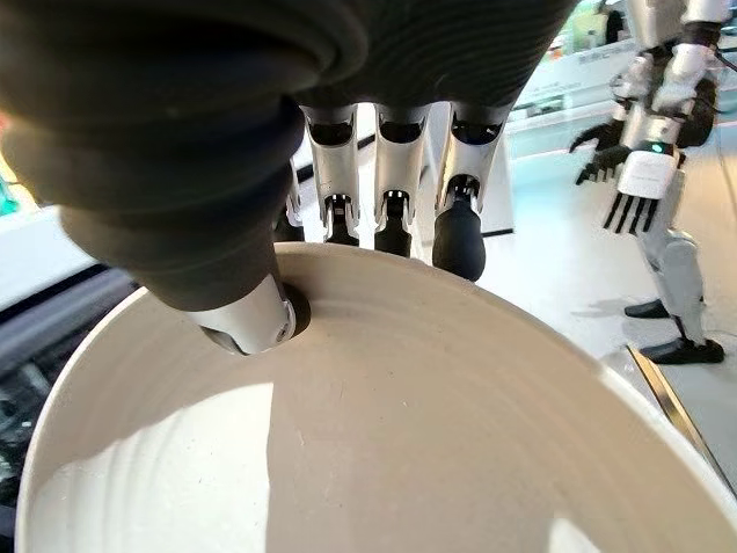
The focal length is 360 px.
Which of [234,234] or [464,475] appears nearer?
[234,234]

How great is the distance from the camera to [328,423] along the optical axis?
13.5 centimetres

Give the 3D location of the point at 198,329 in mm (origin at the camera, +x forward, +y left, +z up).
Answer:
(132, 63, -20)

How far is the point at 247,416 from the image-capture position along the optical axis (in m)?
0.138

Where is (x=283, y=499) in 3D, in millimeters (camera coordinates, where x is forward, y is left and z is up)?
(131, 32, -83)

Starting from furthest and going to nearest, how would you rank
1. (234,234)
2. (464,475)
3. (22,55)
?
(464,475) → (234,234) → (22,55)

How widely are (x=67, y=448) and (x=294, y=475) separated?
0.088 meters

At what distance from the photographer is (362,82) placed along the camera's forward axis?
0.261 feet

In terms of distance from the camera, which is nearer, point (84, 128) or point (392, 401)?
point (84, 128)

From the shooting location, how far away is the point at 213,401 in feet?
0.456

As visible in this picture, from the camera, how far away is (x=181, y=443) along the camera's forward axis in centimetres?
13.7

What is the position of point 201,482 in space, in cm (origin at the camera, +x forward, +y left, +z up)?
(13.3, 6.4, -7.9)

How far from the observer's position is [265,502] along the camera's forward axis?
0.428 ft

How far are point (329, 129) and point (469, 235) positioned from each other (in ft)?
0.203

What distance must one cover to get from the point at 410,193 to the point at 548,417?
3.56 inches

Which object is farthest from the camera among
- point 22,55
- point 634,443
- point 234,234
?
point 634,443

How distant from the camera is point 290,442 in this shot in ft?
0.446

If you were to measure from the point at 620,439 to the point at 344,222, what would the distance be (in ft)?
0.371

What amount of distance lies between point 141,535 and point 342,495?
0.078 m

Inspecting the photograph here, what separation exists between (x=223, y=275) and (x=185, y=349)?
0.272ft

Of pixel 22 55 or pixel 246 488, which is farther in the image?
pixel 246 488

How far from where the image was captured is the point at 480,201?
138 mm

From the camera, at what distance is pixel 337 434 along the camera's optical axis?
13.4 centimetres
